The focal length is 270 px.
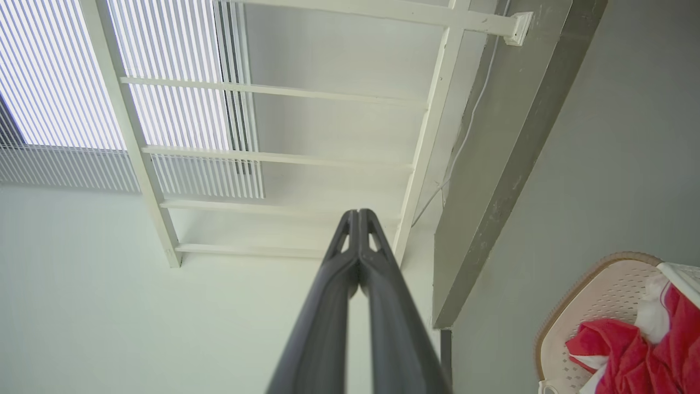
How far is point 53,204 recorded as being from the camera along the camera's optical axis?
104.8 centimetres

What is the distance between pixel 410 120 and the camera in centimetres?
96.6

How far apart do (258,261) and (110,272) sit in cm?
55.6

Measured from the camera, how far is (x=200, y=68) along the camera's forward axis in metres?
0.758

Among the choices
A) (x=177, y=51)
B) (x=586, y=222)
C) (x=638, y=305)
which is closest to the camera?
(x=638, y=305)

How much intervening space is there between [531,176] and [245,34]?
2.711 ft

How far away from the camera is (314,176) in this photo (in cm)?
106.5

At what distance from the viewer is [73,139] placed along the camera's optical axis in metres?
0.995

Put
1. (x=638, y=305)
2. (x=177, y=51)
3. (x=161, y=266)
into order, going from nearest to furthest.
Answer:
(x=638, y=305) → (x=177, y=51) → (x=161, y=266)

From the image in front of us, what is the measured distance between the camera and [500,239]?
0.763 m

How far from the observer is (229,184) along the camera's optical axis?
100.3cm

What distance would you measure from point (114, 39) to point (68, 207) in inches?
33.18

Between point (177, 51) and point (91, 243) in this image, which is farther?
point (91, 243)

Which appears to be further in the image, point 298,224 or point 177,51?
point 298,224

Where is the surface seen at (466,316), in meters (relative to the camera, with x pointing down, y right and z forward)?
(0.419, 0.405, 0.925)

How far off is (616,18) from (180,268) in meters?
1.392

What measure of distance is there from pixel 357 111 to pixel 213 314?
90.2cm

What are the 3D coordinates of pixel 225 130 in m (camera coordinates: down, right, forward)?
(-0.214, -0.406, 0.869)

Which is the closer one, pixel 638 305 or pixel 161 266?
pixel 638 305

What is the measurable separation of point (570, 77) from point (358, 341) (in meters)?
0.971

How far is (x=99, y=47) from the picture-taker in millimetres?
612

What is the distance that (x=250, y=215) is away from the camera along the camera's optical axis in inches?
41.02

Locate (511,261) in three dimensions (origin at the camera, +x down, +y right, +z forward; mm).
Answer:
(173, 430, 706)
